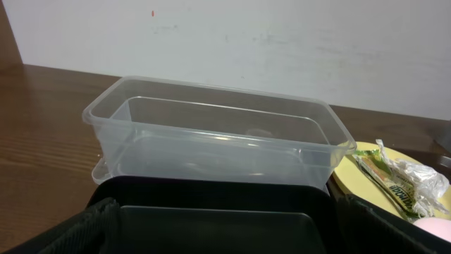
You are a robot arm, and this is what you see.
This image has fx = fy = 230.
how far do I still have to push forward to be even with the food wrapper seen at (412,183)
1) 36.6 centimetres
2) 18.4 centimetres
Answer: 2
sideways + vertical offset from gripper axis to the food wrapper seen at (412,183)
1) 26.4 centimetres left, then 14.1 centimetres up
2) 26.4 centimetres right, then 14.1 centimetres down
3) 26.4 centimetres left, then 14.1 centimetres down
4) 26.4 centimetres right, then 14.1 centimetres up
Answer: 2
